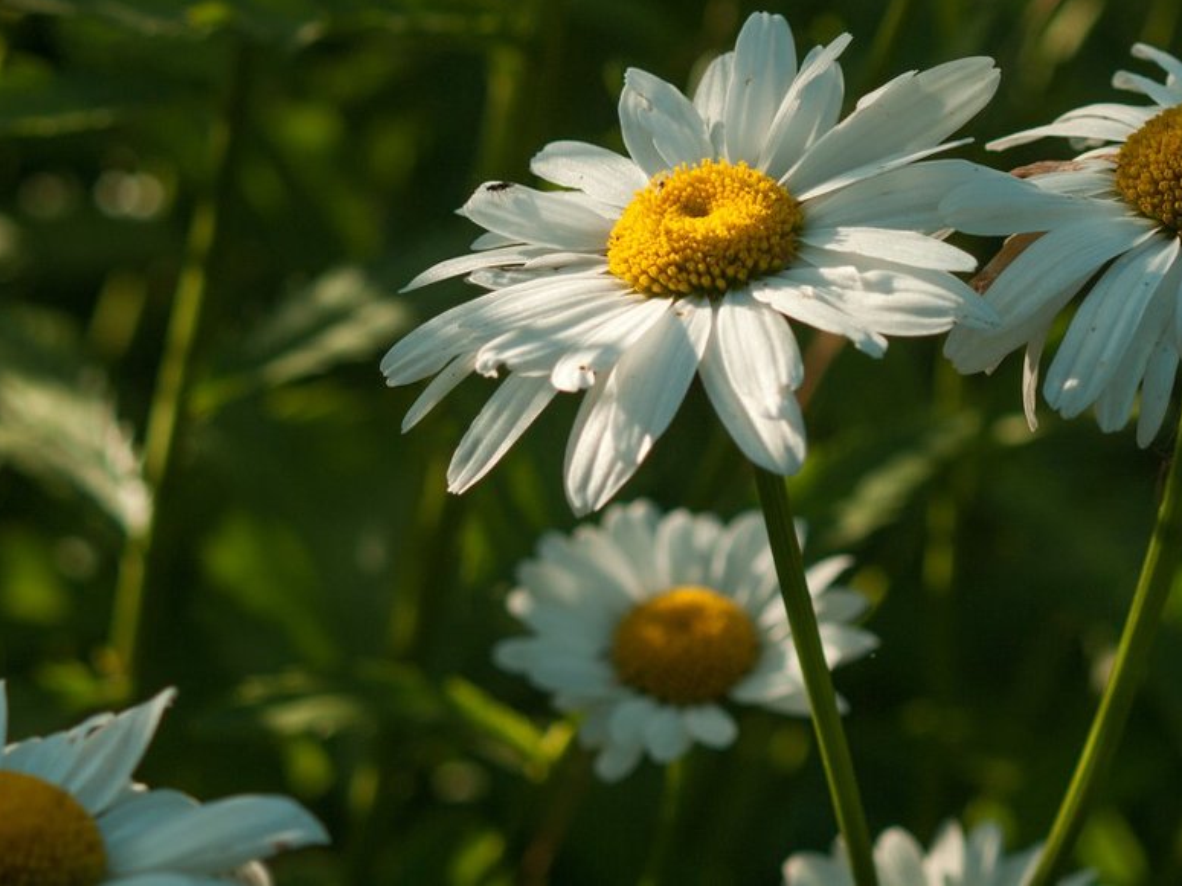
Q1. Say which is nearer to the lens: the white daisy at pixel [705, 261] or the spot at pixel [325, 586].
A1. the white daisy at pixel [705, 261]

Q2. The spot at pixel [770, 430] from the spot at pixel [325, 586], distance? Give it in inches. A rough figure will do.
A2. 7in

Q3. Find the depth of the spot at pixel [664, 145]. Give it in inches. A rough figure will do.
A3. 10in

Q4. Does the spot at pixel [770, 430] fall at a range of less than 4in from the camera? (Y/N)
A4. N

